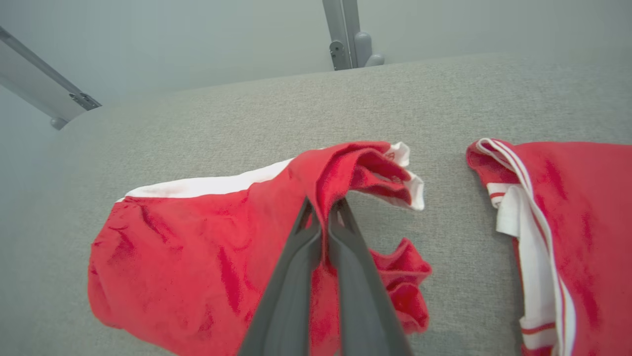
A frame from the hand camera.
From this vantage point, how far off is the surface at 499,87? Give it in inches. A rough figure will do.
~10 in
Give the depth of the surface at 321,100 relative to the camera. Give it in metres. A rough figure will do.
~0.31 m
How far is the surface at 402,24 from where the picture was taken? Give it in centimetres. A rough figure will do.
~54 cm
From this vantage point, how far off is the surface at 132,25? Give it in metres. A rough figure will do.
~0.63 m
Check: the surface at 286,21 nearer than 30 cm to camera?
no
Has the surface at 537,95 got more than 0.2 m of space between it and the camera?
yes
